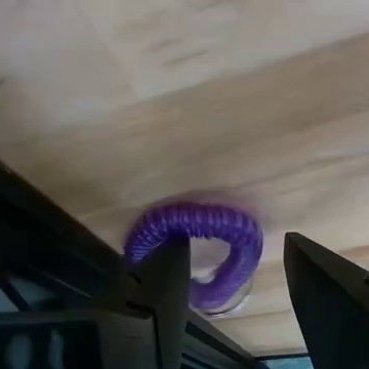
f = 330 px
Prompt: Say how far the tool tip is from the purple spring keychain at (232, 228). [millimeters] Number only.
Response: 17

